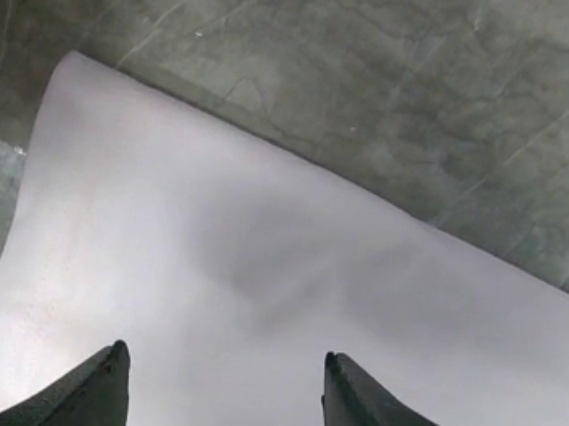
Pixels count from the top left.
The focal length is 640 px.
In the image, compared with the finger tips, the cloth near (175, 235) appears higher.
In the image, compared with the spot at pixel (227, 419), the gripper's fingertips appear higher.
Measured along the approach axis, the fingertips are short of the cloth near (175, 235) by 5.2 cm.
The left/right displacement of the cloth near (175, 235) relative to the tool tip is 1.7 cm to the left.
